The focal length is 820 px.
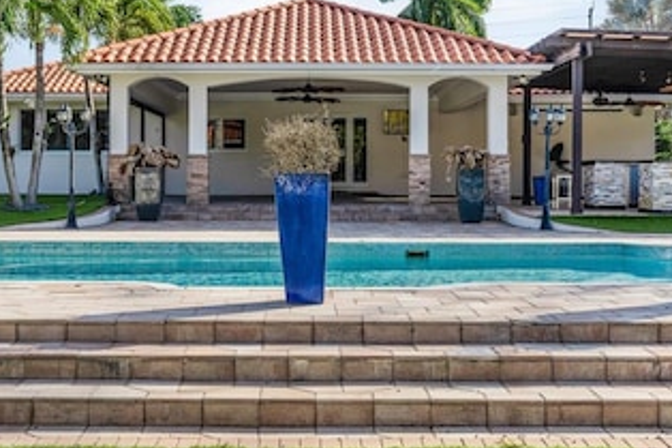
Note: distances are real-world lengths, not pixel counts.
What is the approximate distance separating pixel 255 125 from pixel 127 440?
64.8ft

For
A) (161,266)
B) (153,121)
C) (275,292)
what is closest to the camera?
(275,292)

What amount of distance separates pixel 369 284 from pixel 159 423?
4.12 meters

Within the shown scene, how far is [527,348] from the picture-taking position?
5736 millimetres

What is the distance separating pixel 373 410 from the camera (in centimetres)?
496

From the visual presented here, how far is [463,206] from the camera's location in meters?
17.1

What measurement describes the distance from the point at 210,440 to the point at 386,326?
171 centimetres

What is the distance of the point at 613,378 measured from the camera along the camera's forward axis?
5.49 meters

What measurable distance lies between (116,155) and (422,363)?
13687 mm

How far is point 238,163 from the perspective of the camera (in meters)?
24.0

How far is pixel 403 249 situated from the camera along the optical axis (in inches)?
478

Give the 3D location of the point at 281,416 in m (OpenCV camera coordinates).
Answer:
(-0.33, 1.14, 4.92)

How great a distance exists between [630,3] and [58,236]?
44935 mm

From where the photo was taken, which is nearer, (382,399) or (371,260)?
(382,399)

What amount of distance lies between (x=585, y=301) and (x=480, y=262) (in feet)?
13.6

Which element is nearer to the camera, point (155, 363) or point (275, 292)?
point (155, 363)

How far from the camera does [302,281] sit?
22.1 ft

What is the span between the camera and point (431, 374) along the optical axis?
5.40m

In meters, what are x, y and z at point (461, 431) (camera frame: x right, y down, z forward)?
(0.73, 1.21, 4.88)

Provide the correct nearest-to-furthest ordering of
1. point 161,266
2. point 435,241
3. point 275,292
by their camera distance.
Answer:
point 275,292 → point 161,266 → point 435,241

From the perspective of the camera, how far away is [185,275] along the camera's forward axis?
384 inches

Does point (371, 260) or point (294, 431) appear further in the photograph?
point (371, 260)

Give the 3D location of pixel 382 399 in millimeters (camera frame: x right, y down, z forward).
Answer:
(272, 1046, 4976)
